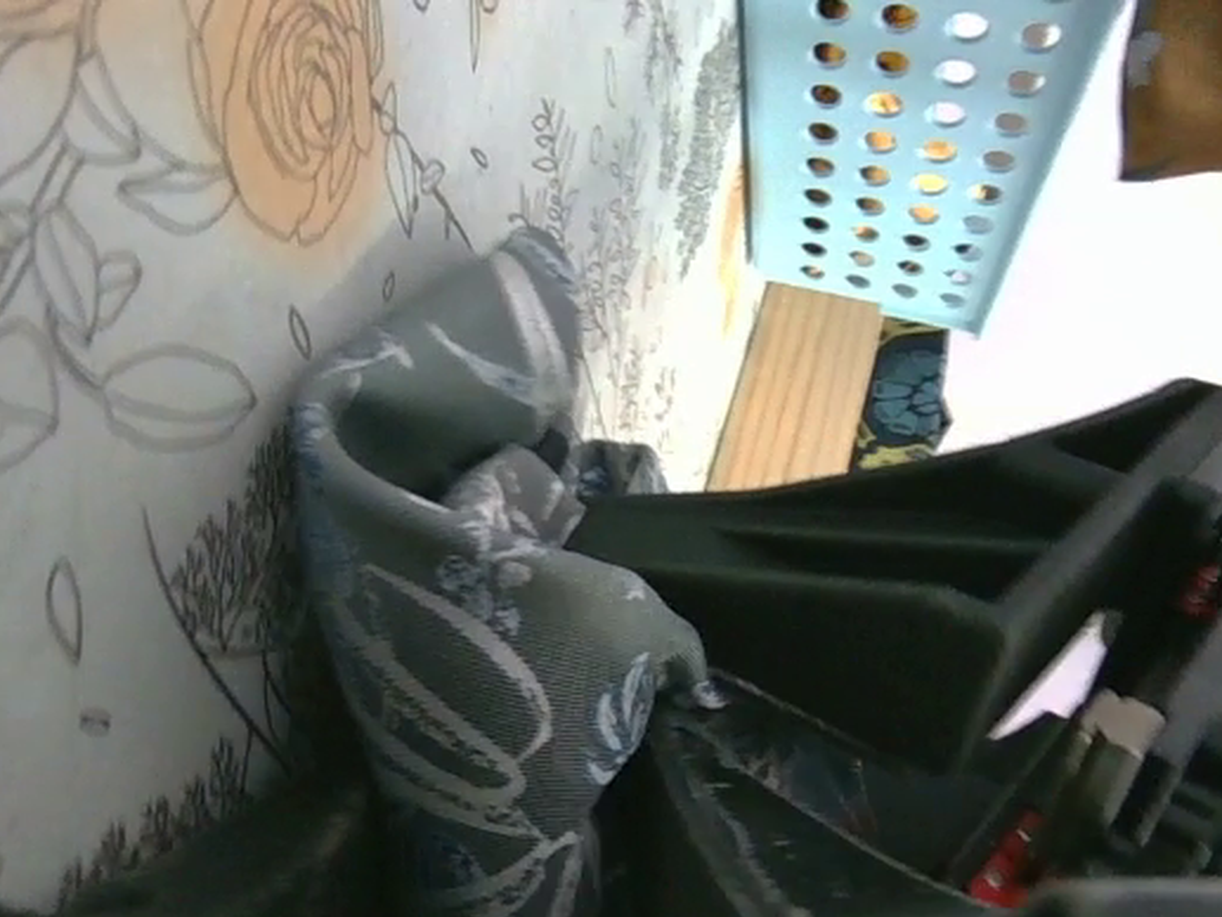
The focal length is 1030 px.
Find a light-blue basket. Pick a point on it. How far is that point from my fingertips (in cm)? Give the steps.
Where the fingertips would meet: pixel (521, 705), depth ≈ 14.9 cm
Light-blue basket: pixel (911, 95), depth ≈ 25.6 cm
Ahead = object depth − fingertip depth = 25.6 − 14.9 = 10.7 cm
Right of the fingertips ≈ 9.8 cm
Down from the fingertips ≈ -14.1 cm
Distance = √(ahead² + right² + down²) = √(10.7² + 9.8² + (-14.1)²) = 20.2 cm
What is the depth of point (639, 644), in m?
0.10
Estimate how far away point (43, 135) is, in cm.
6.7
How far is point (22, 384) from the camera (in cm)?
7.0
